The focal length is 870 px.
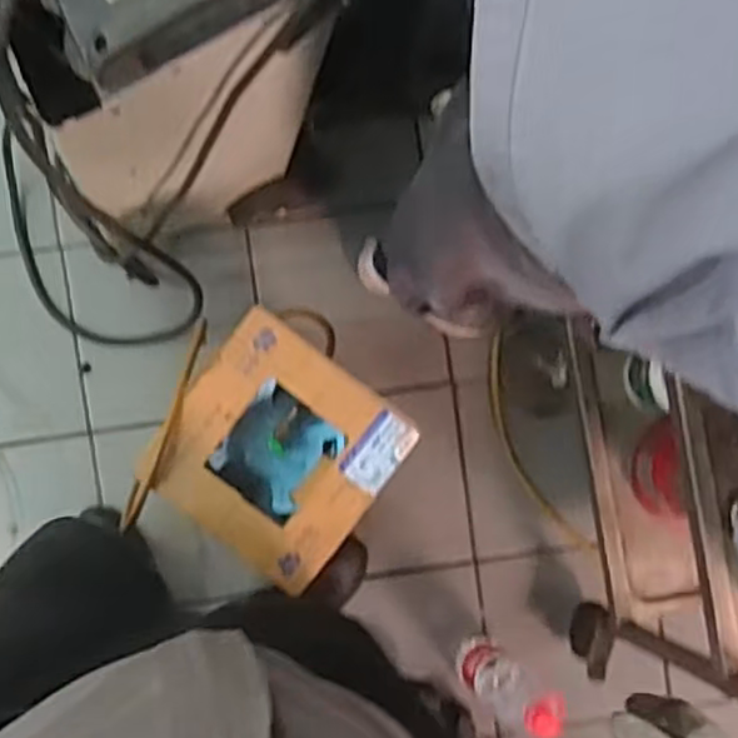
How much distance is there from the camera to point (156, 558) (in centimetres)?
137.5

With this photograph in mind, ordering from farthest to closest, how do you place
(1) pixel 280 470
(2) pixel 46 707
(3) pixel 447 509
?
(3) pixel 447 509
(1) pixel 280 470
(2) pixel 46 707

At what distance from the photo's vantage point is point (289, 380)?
1027 mm

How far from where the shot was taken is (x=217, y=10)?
2.408ft

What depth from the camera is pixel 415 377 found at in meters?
1.496

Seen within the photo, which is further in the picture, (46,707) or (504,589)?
(504,589)

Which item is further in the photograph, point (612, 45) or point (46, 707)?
point (612, 45)

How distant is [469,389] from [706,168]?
102.9 centimetres

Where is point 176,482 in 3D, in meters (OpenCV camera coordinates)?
(-0.229, 0.136, 0.998)

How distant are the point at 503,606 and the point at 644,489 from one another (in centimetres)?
32.6

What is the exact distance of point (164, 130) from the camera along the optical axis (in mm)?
952

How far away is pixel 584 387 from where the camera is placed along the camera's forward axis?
136.6 centimetres

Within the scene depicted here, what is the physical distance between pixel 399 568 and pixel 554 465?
0.316m

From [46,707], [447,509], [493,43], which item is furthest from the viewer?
[447,509]

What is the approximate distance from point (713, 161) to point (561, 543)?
3.657ft

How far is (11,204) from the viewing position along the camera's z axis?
1.361 metres

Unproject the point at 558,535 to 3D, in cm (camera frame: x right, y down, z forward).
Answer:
(31.6, 29.1, 151.8)

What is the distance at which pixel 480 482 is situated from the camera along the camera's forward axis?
4.979ft

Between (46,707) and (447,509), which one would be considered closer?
(46,707)

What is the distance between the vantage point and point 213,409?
1.003 meters

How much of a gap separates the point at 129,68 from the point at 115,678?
1.799 ft

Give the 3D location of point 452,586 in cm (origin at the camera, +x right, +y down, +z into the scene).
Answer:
(13.7, 37.7, 149.4)

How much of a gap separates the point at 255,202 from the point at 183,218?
11.9cm
